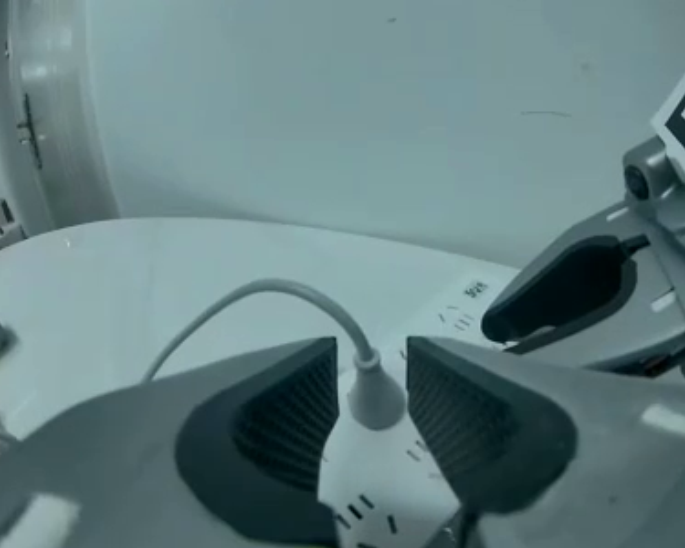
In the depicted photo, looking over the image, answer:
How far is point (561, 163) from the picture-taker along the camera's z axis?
214 millimetres

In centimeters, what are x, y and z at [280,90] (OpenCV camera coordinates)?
(-8.0, -21.3, 27.8)

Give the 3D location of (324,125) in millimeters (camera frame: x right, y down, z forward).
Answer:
(-24, -169, 285)

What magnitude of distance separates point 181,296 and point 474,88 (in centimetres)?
35.9

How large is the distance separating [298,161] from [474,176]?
212mm

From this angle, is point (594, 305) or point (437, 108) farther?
point (437, 108)

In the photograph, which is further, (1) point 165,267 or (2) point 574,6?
(1) point 165,267

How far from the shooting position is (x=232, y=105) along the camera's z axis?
0.313 m

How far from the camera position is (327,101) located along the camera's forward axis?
26.7cm

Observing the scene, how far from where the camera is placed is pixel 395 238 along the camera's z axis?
339mm

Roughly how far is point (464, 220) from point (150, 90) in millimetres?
530

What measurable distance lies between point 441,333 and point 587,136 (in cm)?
24.1

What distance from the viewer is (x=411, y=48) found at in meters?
0.203

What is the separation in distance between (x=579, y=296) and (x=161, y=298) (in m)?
0.351

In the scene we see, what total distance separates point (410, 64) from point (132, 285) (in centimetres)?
38.4

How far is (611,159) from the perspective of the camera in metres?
0.190

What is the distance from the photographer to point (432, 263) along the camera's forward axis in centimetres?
29.4

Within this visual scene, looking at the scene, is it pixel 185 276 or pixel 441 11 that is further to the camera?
pixel 185 276

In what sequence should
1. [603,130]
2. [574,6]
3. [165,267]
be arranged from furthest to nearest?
1. [165,267]
2. [603,130]
3. [574,6]

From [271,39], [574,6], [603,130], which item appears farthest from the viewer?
[271,39]

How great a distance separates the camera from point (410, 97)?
23.4 cm

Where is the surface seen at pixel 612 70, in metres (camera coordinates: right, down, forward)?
(0.255, -0.174, 0.140)

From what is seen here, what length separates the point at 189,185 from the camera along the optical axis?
433 millimetres
